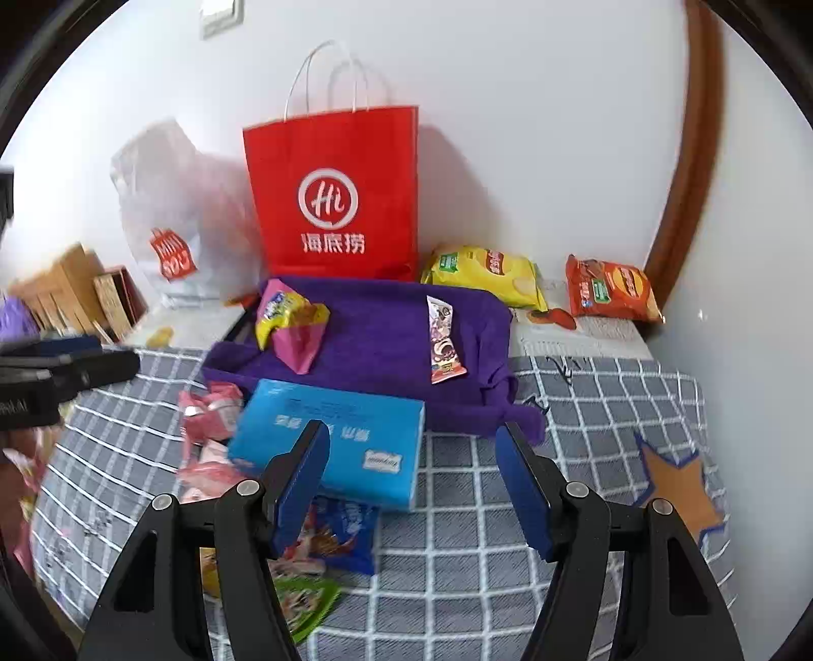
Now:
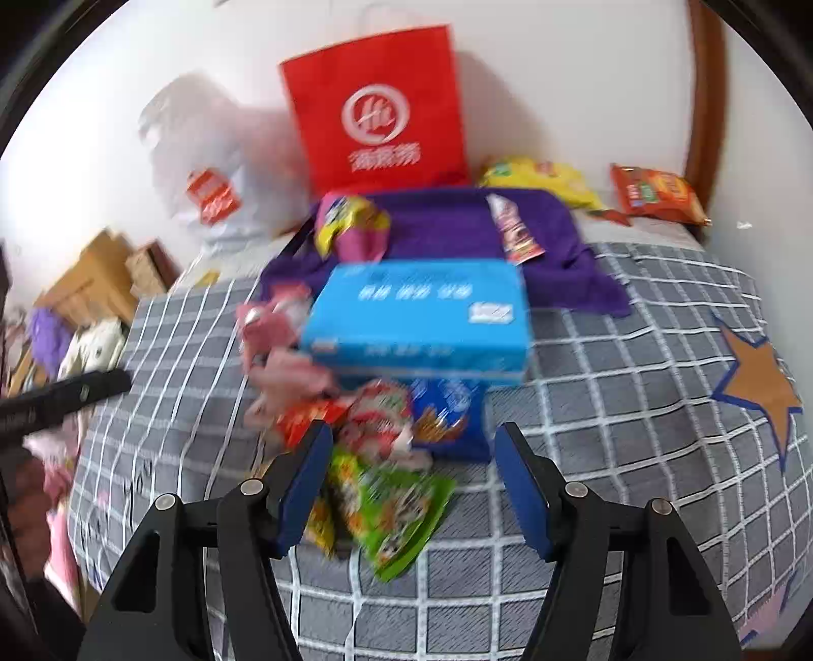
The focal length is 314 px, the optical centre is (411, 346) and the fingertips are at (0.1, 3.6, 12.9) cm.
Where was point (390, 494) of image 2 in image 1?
[286, 594]
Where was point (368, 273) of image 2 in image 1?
[285, 399]
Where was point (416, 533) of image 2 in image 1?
[308, 620]
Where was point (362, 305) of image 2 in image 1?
[276, 431]
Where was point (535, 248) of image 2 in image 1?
[458, 367]
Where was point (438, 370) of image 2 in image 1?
[337, 495]
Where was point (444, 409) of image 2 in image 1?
[340, 528]
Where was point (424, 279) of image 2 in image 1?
[331, 416]
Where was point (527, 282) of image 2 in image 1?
[426, 423]
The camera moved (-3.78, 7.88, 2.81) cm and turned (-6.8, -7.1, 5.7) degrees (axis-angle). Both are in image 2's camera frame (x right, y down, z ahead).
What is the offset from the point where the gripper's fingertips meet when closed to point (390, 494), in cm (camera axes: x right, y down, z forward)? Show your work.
In image 1: (286, 594)
Lens distortion: too large to triangulate
Estimated depth ~ 14.7 cm
Right of the camera ~ -1.1 cm
Down from the camera ~ 7.6 cm
From the fingertips = (right, down, depth) - fingertips = (-1.1, 7.6, 14.7) - (0.1, 3.6, 12.9) = (-1.2, 4.0, 1.8) cm
Is that point where the fingertips would close? no
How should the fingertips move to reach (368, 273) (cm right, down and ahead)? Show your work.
In image 1: (285, 399)
Lens distortion: small
With the camera's turn undone = (285, 399) rotated by (6.8, 7.1, -5.7) degrees = (333, 370)
Disparity in y = 370 - 273 = 97 px
Pixels from centre = 370 - 346 = 24 px
Depth = (focal length * move down - pixels from centre * move ahead) / disparity = (314 * 7.88 - 24 * 2.81) / 97 = (2474.32 - 67.44) / 97 = 2406.88 / 97 = 24.8 cm
Right of the camera = (x - centre x) * depth / focal length = (368 - 411) * 24.8 / 314 = -3.4 cm
Down from the camera = (y - centre y) * depth / focal length = (273 - 346) * 24.8 / 314 = -5.8 cm
From the fingertips = (right, down, depth) - fingertips = (-3.4, -5.8, 24.8) - (0.1, 3.6, 12.9) = (-3.5, -9.4, 11.9) cm
Is that point where the fingertips would close? no
